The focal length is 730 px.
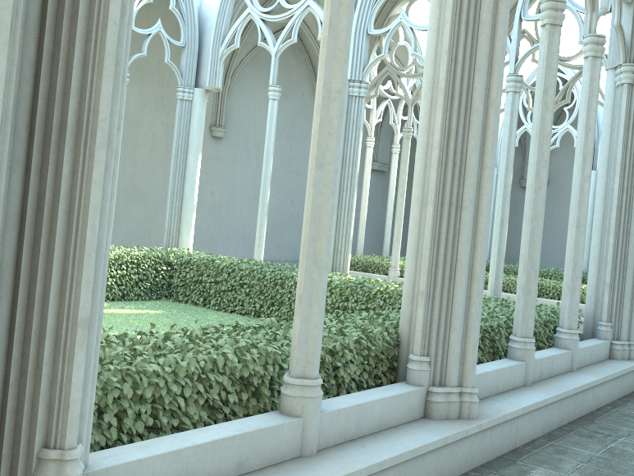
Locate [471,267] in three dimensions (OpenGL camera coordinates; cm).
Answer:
(117, -22, -547)

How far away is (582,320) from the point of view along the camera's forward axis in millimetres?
13633

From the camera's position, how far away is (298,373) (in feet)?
14.1

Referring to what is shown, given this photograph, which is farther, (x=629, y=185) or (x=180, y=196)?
(x=180, y=196)

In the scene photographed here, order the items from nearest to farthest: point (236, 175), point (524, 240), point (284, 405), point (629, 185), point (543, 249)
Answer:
1. point (284, 405)
2. point (524, 240)
3. point (629, 185)
4. point (236, 175)
5. point (543, 249)

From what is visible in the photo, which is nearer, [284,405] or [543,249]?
[284,405]

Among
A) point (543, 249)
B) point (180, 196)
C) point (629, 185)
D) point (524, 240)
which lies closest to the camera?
point (524, 240)

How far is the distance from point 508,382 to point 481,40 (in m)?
3.09

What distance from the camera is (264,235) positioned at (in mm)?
13114

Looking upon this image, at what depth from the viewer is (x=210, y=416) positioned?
14.5 ft

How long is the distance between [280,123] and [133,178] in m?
5.79

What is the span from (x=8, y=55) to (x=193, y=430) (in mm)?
2156

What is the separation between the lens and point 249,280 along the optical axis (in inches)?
463

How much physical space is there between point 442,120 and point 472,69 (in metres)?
0.46

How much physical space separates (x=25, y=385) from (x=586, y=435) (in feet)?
17.8

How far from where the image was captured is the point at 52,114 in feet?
8.93

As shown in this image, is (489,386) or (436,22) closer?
(436,22)

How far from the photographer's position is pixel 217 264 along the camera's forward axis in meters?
12.2

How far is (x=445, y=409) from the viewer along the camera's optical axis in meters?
5.39

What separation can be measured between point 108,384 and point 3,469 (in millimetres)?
960

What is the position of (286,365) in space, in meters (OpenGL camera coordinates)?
(-0.19, -0.81, -4.69)

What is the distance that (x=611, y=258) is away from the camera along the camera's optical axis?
899cm

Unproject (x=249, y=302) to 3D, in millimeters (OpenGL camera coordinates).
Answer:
(-1089, -1043, -11921)
